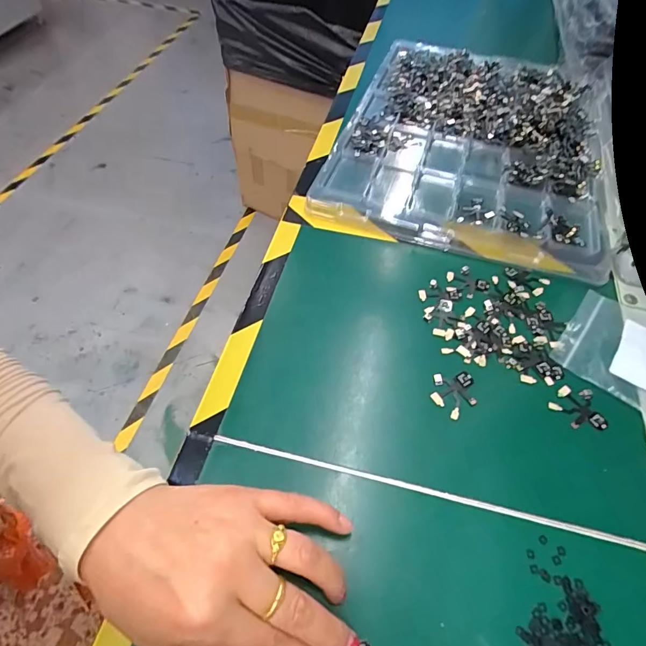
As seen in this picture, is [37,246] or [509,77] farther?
[37,246]

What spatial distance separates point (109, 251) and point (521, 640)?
1593 mm

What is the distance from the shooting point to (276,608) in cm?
18.8

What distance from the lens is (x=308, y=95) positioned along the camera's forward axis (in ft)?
4.173

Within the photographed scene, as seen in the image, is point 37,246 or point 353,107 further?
point 37,246

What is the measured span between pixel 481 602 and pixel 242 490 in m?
0.144

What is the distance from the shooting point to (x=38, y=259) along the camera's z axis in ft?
4.770

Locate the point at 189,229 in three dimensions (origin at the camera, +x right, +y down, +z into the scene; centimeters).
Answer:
(-49.3, -34.4, 150.3)

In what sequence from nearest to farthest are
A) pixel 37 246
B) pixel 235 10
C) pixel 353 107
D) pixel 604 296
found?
1. pixel 604 296
2. pixel 353 107
3. pixel 235 10
4. pixel 37 246

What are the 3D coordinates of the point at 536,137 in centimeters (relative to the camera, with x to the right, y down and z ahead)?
(24.0, -20.9, 45.8)

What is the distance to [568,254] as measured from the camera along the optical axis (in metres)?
0.362

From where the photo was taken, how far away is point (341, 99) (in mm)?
535

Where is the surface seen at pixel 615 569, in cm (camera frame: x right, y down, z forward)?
(16.6, 14.0, 23.1)

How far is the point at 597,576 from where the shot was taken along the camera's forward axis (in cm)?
22.9

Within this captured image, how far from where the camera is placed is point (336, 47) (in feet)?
3.845

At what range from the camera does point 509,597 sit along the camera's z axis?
0.734ft

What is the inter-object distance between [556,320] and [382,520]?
0.697 ft

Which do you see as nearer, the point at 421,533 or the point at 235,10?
the point at 421,533

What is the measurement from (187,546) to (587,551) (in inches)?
8.78

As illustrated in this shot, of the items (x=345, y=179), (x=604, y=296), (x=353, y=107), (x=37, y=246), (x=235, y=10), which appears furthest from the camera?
(x=37, y=246)

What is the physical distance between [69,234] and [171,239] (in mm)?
374

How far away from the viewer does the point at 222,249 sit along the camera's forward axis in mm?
1516

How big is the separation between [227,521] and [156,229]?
1501mm
